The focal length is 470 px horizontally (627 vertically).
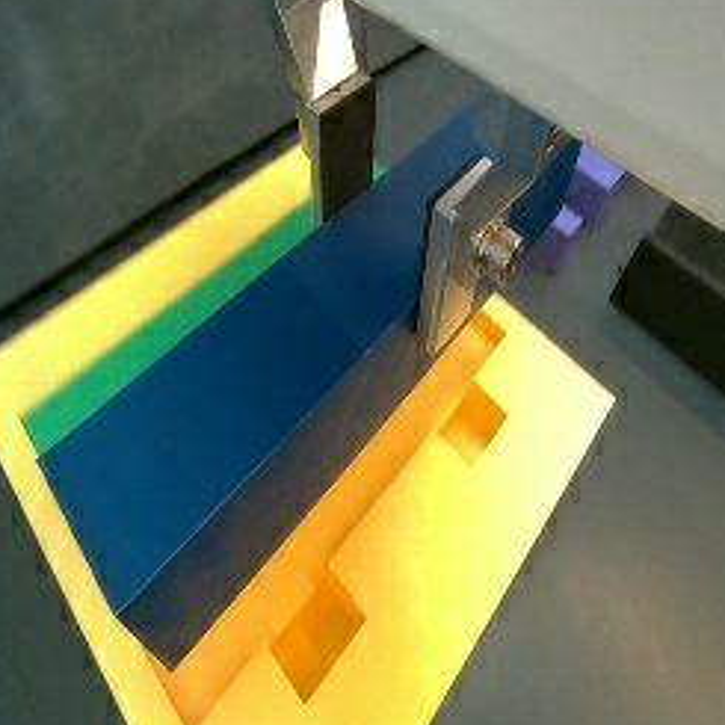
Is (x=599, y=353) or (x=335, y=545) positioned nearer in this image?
(x=335, y=545)

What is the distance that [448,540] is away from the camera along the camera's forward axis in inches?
7.75

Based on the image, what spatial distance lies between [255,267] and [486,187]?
0.140m

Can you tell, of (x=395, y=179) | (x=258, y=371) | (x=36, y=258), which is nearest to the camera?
(x=258, y=371)

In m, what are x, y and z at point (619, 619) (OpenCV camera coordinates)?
(0.134, 0.101, 0.240)

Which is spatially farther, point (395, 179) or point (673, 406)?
point (673, 406)

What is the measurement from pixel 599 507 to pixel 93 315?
0.953 feet

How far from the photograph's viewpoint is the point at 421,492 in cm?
20.6

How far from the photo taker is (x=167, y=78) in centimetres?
34.6

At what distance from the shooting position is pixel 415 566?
190 millimetres

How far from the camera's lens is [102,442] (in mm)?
104

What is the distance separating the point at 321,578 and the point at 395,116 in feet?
1.133

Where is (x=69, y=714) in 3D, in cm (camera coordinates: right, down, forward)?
(-13.0, 11.7, 20.1)

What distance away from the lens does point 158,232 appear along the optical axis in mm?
343

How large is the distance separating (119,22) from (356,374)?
1.060ft

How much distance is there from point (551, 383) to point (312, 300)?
6.25 inches

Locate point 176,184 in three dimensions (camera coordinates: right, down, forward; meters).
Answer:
(-0.144, -0.103, 0.355)

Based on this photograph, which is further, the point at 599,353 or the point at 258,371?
the point at 599,353

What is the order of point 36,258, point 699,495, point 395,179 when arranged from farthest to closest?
point 36,258
point 699,495
point 395,179

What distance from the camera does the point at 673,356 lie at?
0.327 metres

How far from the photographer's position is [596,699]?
22.2 cm

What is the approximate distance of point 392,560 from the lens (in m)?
0.191

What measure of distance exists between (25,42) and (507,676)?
0.400m
